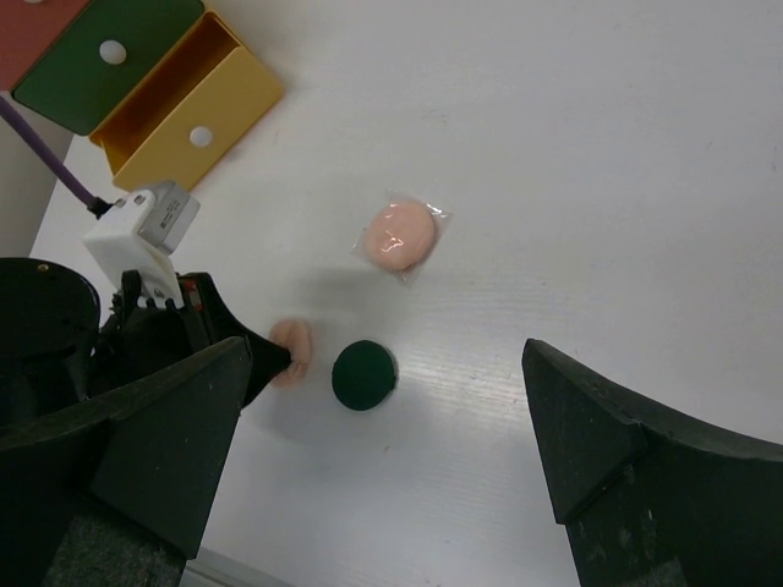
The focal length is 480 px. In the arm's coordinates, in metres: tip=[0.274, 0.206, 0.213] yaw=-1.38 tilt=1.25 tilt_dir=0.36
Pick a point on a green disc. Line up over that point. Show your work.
Green disc: at (365, 374)
Spot straight below the gripper: (525, 408)
Error right in the picture ≈ -0.115 m
Error up in the picture ≈ 0.028 m
Picture right, in the arm's axes = (cos(yaw), sin(yaw)) = (cos(-1.38), sin(-1.38)) = (0.190, -0.982)
Picture up, in the arm's axes = (-sin(yaw), cos(yaw)) = (0.982, 0.190)
Move = error right * picture right + error up * picture up = -0.115 * (0.190, -0.982) + 0.028 * (0.982, 0.190) = (0.006, 0.118) m
Target = tip + move = (0.274, 0.206) + (0.006, 0.118) = (0.280, 0.324) m
Distance to move = sqrt(0.006^2 + 0.118^2) = 0.118 m
Lined up before the move (within 0.02 m)? 0.118 >= 0.02, so no
